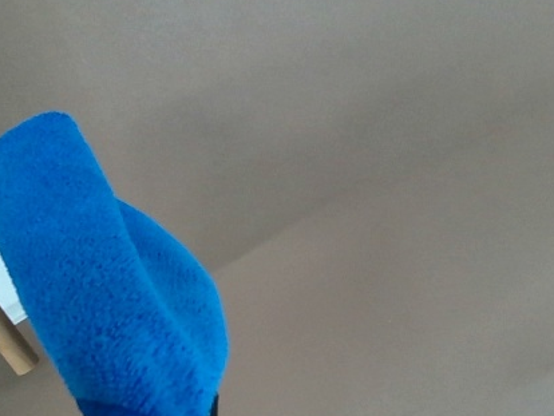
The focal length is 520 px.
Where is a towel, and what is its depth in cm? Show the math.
Position in the image: (122, 308)
Edge pixels: (41, 343), (191, 255)
Size in the image = √((191 - 41)² + (343 - 255)²) = 174 px
Physical size ≈ 4.5 cm
Depth = focal length · physical size / size in the image = 520 · 4.5 / 174 = 13.4 cm
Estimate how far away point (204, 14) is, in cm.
39.7
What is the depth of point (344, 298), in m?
0.483
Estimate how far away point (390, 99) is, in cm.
46.2
